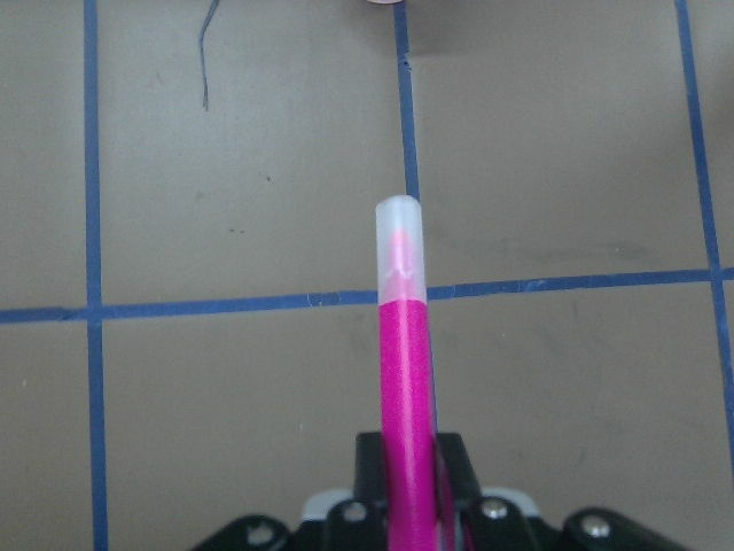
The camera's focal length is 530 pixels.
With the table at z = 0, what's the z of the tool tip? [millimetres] 240 millimetres.
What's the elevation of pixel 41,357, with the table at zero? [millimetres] 0 millimetres.
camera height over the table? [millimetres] 403 millimetres.
